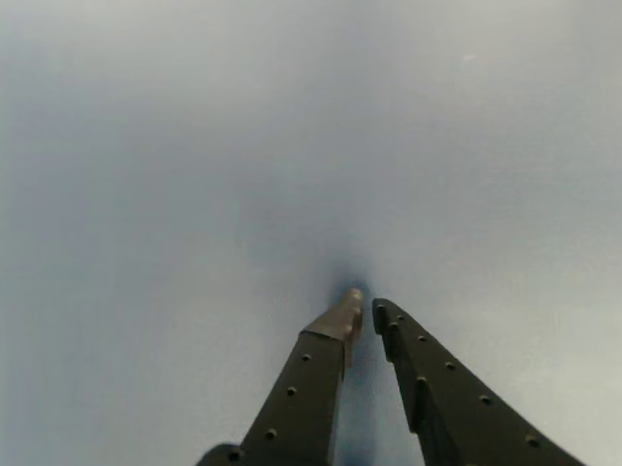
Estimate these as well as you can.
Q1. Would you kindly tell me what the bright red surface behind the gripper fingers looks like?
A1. It's pale bluish-grey, not red, and plain.

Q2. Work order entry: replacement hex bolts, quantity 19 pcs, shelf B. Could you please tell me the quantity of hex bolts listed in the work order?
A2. 19 pcs

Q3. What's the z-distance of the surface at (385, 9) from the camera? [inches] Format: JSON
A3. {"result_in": 5.0}

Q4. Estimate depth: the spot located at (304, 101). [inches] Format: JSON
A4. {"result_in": 5.1}

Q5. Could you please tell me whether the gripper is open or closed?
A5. Nearly closed

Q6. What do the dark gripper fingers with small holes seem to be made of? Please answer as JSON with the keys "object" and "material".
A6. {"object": "gripper fingers", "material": "plastic, apparently"}

